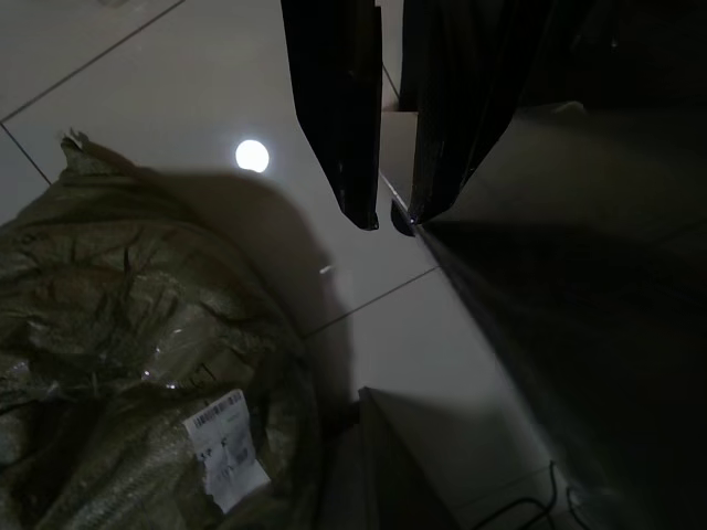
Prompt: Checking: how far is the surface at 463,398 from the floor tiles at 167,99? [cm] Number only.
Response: 76.5

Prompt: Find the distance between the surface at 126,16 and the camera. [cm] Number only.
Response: 62.9

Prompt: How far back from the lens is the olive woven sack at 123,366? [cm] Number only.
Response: 42.1

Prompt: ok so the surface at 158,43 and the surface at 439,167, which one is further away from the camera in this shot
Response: surface at 158,43

